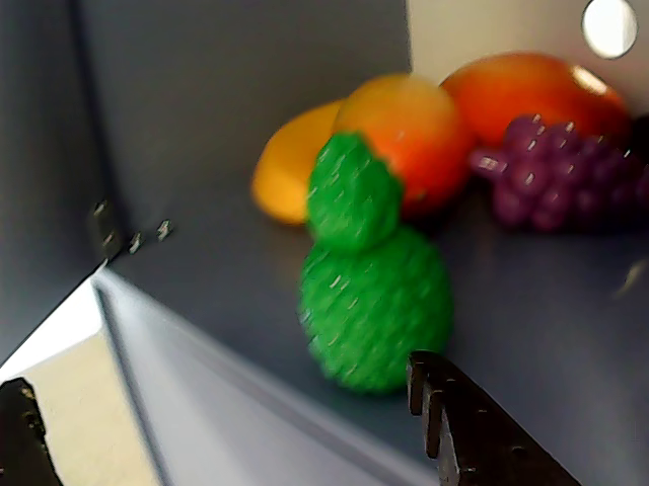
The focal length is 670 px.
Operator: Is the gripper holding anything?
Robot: No, the gripper doesn't appear to be holding anything.
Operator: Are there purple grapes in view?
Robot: Yes, a bunch of purple toy grapes is on the right.
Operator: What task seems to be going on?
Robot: Picking up toy fruit
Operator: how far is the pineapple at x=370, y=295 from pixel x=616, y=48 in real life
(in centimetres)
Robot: Approx. 20.0 centimetres
